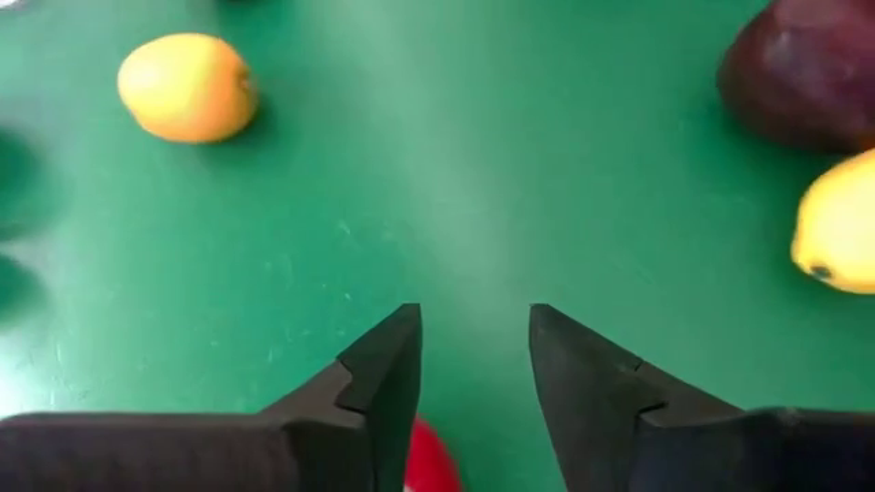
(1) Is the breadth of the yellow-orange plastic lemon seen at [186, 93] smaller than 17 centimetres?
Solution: yes
